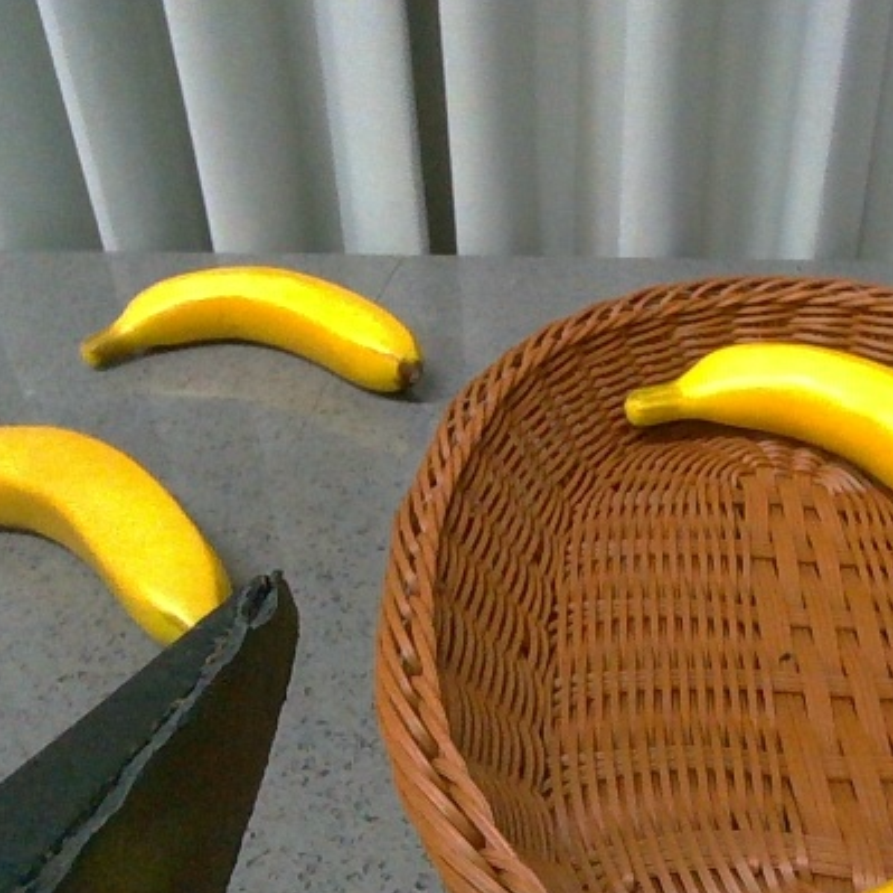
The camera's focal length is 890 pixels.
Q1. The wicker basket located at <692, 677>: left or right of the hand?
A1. right

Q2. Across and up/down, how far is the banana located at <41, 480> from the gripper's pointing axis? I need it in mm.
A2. left 199 millimetres / down 123 millimetres

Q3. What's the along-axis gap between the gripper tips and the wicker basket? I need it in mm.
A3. 118 millimetres

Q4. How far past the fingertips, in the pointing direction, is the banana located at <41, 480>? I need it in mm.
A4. 191 millimetres

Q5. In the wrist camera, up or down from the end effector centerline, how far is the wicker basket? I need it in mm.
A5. down 144 millimetres

